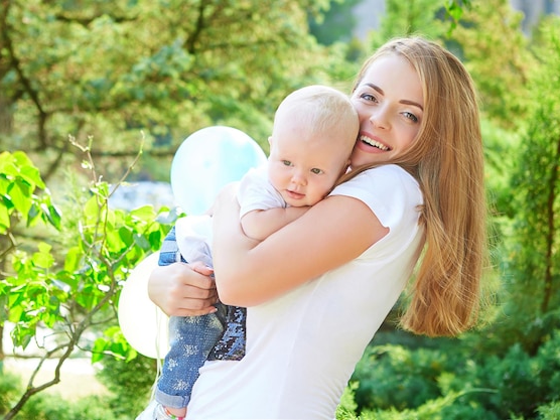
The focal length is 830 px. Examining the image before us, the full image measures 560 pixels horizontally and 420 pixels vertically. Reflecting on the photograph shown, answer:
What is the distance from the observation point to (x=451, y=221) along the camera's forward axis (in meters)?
1.63

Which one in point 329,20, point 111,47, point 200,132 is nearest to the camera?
point 200,132

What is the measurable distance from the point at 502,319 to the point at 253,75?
11.6ft

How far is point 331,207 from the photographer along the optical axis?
1.51 m

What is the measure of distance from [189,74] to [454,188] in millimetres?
4998

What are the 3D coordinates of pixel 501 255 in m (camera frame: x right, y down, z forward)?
(0.96, 0.20, 3.61)

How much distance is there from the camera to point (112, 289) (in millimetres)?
2515

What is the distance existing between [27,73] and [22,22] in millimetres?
371

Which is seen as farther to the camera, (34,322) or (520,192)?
(520,192)

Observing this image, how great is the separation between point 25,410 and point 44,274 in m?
0.96

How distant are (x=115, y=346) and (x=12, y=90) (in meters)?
4.30

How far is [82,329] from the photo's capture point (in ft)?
8.55

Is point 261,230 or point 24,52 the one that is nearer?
point 261,230

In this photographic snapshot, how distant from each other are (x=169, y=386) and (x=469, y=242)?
671 millimetres

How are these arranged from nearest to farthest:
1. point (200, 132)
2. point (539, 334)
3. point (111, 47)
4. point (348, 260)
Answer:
1. point (348, 260)
2. point (200, 132)
3. point (539, 334)
4. point (111, 47)

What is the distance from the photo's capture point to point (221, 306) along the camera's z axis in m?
1.67

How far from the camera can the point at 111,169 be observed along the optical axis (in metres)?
7.10

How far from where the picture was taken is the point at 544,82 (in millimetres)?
3749

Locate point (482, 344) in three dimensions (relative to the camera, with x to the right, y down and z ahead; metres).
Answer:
(0.95, 0.63, 3.87)

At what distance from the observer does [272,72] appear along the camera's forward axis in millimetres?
6583

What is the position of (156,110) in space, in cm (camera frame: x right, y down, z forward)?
(-99, -80, 668)

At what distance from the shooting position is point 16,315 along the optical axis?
251 centimetres

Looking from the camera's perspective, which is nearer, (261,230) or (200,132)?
(261,230)
